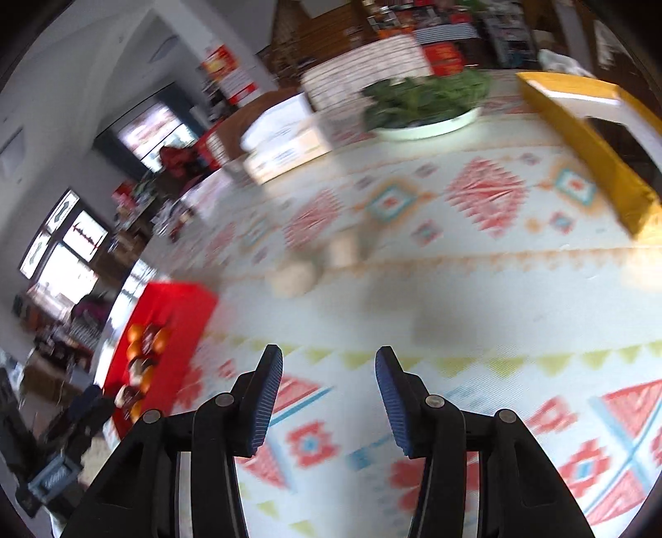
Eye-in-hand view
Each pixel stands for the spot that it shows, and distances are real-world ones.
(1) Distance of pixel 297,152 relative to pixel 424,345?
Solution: 34.4 cm
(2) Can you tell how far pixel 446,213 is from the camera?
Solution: 18.4 cm
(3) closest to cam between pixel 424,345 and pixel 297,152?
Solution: pixel 424,345
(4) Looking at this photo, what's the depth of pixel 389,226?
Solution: 20.8 cm
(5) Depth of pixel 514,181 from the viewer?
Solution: 16.2 cm
